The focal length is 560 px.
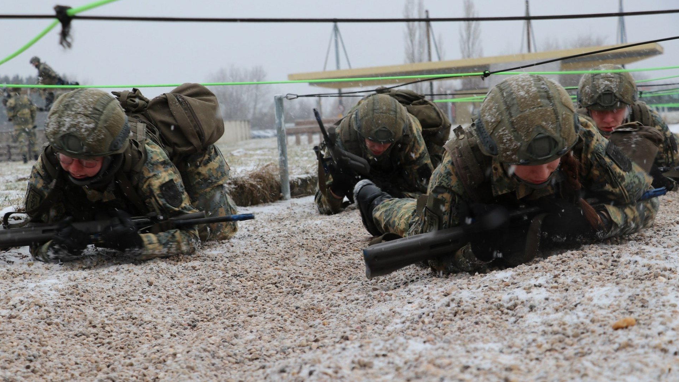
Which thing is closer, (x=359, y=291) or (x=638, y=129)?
(x=359, y=291)

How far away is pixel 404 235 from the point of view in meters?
3.41

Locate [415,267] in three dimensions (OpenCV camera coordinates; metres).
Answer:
(0.44, 0.44, 3.21)

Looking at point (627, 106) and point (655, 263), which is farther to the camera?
point (627, 106)

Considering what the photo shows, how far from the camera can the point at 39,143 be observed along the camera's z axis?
14.8 meters

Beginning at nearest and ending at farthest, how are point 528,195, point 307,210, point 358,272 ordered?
point 528,195
point 358,272
point 307,210

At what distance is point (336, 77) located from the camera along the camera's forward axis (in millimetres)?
11460

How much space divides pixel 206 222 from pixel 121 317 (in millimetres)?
1154

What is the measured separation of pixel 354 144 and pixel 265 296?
2.59 m

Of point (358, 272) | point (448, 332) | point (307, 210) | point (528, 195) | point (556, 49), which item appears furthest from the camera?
point (556, 49)

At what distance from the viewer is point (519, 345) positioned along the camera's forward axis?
166 centimetres

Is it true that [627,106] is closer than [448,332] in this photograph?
No

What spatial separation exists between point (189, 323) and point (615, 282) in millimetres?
1829

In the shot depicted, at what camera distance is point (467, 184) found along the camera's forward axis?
2.71 metres

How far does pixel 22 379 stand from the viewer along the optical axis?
1939 mm

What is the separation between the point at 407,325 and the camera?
2.01 meters

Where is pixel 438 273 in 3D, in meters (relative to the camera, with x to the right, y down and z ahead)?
(0.51, 0.42, 2.88)

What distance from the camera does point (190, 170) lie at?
14.1ft

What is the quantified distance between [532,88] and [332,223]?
9.35 ft

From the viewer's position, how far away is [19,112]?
12669 mm

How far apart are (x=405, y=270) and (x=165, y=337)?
1.37 meters

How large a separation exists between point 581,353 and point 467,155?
1315 mm

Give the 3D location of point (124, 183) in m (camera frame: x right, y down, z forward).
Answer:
(-1.35, -0.05, 3.52)
